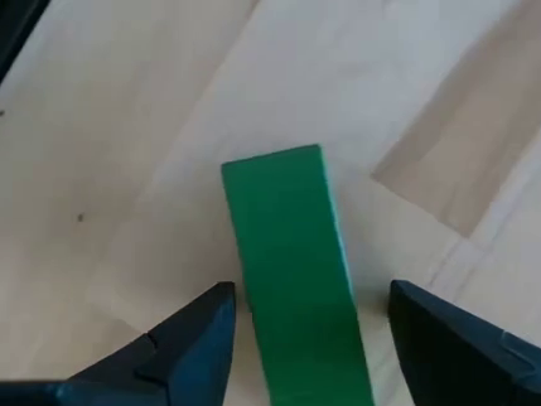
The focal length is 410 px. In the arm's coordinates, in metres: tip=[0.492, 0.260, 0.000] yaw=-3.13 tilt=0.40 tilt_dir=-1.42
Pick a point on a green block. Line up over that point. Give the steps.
Green block: at (276, 183)
Spot straight below the gripper: (320, 298)
Gap right in the image ≈ -0.011 m
Gap up in the image ≈ 0.028 m
Image right, in the arm's axes = (cos(yaw), sin(yaw)) = (cos(-3.13), sin(-3.13)) = (-1.000, -0.012)
Image up, in the arm's axes = (-sin(yaw), cos(yaw)) = (0.012, -1.000)
Move = gap right · image right + gap up · image up = -0.011 · (-1.000, -0.012) + 0.028 · (0.012, -1.000) = (0.011, -0.028) m
Goal = tip + move = (0.492, 0.260) + (0.011, -0.028) = (0.503, 0.232) m
Length of the move = √(0.011² + (-0.028)²) = 0.030 m
Lined up to begin with (within 0.02 m)? 0.030 ≥ 0.02, so no
